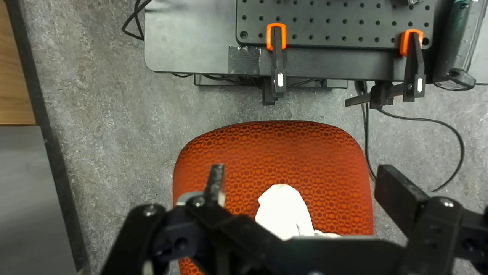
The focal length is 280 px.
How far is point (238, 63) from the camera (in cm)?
47.0
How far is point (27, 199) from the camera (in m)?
1.010
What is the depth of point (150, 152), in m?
1.255
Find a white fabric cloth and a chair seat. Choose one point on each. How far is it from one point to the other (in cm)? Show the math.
White fabric cloth: pixel (282, 215), depth ≈ 67.1 cm
Chair seat: pixel (304, 155), depth ≈ 73.1 cm
Gap in the image plane ≈ 15.4 cm
Depth gap = 73.1 − 67.1 = 6.0 cm
Straight-line distance = √(gap in the image plane² + depth gap²) = √(15.4² + 6.0²) = 16.5 cm
